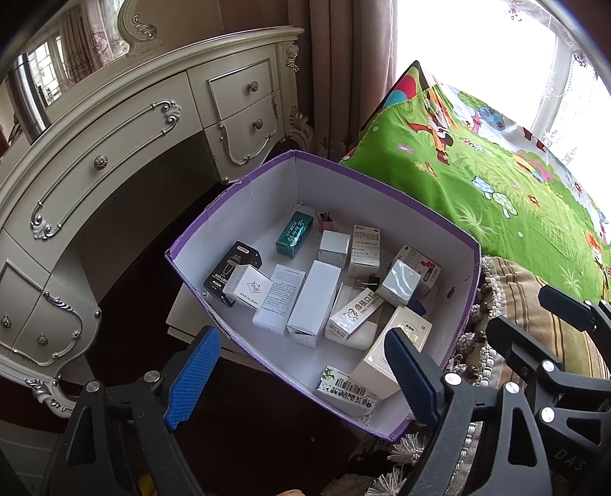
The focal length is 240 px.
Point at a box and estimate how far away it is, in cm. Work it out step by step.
Pixel: (308, 317)
Endpoints: (298, 297), (330, 309)
Apparent size = sqrt((330 - 298)**2 + (309 - 297)**2) = 34 px
Physical size ~ 3.8 cm
Distance = focal length * physical size / apparent size = 240 * 3.8 / 34 = 26.8 cm
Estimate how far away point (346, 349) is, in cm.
27.6
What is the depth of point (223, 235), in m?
0.313
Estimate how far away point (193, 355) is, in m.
0.081
